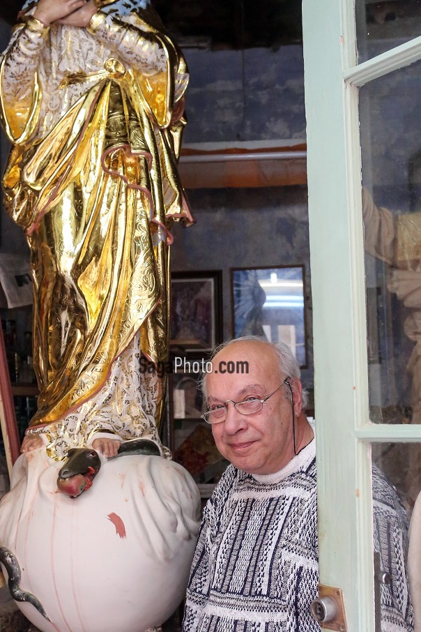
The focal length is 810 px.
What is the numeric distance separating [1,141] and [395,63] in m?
3.63

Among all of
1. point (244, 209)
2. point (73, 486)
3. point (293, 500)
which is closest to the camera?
point (293, 500)

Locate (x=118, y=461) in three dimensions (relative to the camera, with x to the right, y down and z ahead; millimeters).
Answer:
(-259, 407, 2239)

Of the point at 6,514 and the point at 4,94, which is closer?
the point at 6,514

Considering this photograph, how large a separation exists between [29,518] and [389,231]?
138cm

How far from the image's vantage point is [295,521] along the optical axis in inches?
64.3

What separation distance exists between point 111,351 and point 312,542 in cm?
105

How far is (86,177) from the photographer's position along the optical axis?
2568 millimetres

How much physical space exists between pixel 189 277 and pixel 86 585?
10.3 ft

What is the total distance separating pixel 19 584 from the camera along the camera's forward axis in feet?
7.16

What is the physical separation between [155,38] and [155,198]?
0.54 metres

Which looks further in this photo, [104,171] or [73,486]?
[104,171]

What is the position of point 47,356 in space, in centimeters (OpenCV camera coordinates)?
(-53, 13, 259)

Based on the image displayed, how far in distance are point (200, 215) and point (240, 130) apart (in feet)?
1.96

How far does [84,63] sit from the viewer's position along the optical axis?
107 inches

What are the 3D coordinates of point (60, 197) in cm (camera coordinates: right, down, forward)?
(-47, -37, 258)

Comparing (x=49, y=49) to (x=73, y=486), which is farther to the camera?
(x=49, y=49)

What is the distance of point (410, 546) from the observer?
3.76ft

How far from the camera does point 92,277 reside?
2.51 meters

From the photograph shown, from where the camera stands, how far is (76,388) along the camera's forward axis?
7.88 ft

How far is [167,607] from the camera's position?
7.38 feet

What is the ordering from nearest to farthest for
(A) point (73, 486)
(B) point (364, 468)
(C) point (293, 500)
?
(B) point (364, 468), (C) point (293, 500), (A) point (73, 486)

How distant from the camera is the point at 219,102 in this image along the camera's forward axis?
5.26 meters
